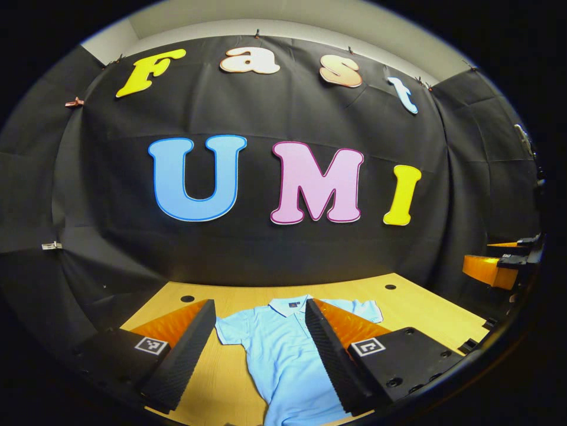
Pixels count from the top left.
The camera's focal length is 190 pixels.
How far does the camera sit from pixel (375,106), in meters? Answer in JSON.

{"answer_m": 0.614}

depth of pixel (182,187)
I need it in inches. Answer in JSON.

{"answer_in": 21.2}

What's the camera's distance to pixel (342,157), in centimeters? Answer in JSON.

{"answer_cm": 62.1}

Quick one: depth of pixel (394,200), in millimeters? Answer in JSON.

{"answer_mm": 698}

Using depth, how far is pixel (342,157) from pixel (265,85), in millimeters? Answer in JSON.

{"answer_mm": 404}

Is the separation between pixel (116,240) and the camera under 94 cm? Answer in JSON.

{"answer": true}

